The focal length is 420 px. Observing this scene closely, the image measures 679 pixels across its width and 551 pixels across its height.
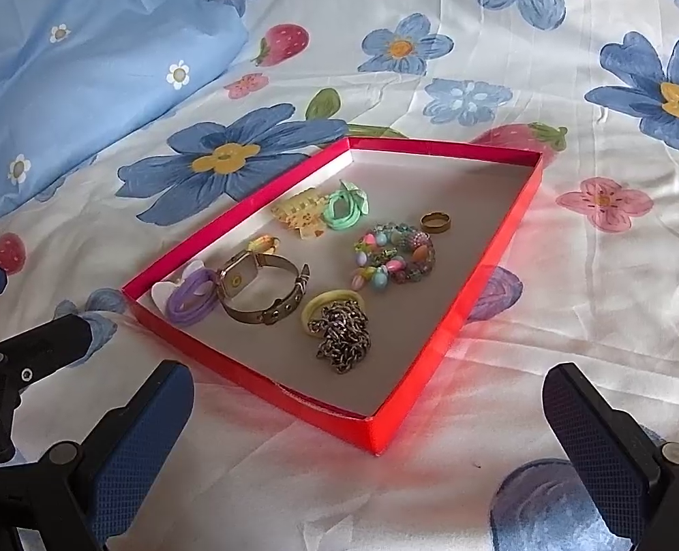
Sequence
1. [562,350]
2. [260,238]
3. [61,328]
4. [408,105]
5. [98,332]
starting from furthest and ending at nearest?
1. [408,105]
2. [260,238]
3. [98,332]
4. [562,350]
5. [61,328]

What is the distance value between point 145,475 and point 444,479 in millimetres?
113

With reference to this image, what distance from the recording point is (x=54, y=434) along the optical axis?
18.2 centimetres

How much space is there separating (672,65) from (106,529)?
69.8cm

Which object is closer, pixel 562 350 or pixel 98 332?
pixel 562 350

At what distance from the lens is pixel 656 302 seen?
201 mm

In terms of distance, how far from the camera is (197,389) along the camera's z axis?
20.2cm

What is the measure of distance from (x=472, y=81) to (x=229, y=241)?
0.392m

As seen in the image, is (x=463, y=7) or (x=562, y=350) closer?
(x=562, y=350)

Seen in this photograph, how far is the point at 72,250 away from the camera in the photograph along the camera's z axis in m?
0.366

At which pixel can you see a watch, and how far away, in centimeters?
(265, 297), 27.4 centimeters

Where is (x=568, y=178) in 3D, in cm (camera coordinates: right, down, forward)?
(20.6, -8.4, 33.0)

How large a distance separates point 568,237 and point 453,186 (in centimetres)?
11.9

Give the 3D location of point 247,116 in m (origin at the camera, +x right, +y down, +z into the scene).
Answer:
(-0.137, -0.229, 0.568)

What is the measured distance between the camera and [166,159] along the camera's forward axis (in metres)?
0.503

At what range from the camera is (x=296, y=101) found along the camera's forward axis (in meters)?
0.571

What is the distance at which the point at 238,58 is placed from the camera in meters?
0.722

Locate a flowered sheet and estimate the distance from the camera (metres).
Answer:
[596,157], 0.338 metres

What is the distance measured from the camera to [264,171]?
0.425 meters
